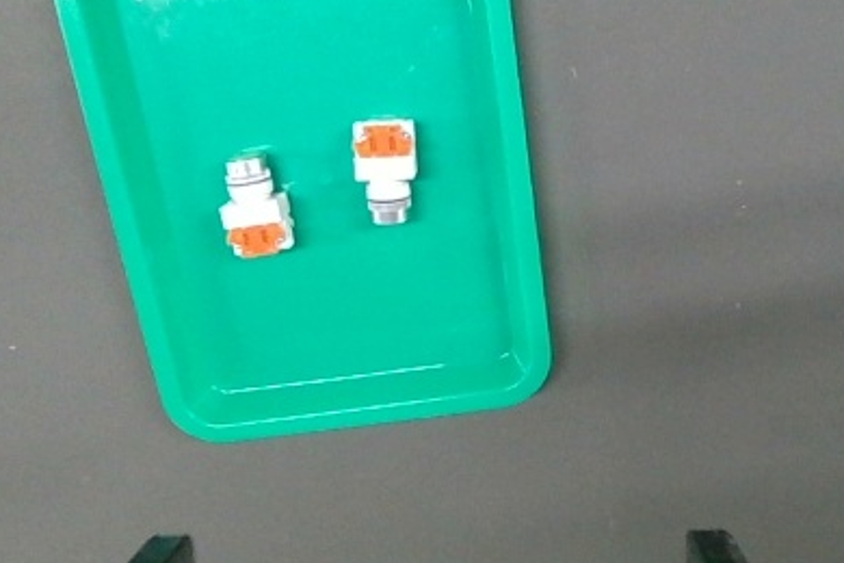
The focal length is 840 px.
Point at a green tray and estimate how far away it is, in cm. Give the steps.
Position in the image: (271, 24)
Edges: (106, 193), (524, 135)
Size in pixels = √((524 - 106)² + (193 - 135)²) = 422 px
Actual size ≈ 26.3 cm
Distance from the camera = focal length · actual size / size in pixels = 840 · 26.3 / 422 = 52.4 cm
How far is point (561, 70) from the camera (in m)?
0.534
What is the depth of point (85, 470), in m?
0.608
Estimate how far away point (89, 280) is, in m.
0.567
